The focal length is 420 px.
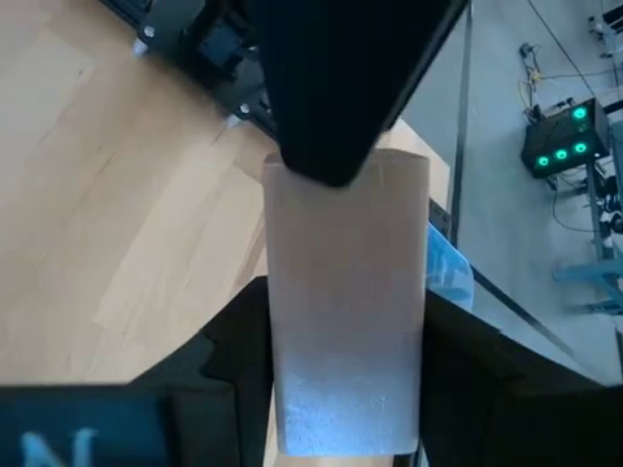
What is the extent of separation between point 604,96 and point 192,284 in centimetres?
549.0

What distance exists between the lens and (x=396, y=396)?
0.285 ft

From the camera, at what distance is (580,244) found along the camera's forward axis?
3.497 m

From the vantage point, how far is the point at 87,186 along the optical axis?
12.25 inches

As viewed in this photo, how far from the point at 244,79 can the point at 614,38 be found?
6.029 meters

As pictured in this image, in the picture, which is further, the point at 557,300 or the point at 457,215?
the point at 557,300

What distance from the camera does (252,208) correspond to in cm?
40.9

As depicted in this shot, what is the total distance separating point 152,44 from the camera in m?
0.366

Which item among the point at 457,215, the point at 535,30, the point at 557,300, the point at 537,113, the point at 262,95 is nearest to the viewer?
the point at 262,95

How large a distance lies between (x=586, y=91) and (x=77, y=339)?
5475mm

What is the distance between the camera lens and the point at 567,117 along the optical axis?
3356 millimetres

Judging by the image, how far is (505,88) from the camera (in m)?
3.429

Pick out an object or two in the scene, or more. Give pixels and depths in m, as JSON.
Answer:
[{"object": "tan block", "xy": [344, 284], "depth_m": 0.082}]

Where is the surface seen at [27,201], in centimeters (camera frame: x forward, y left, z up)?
(28.1, 19.9, 2.2)

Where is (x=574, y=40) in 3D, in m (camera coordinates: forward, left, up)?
(4.824, -2.936, 2.161)

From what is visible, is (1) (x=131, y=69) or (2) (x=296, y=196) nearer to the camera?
(2) (x=296, y=196)

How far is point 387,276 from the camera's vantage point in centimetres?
8.2

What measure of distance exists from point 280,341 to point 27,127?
1.007 ft
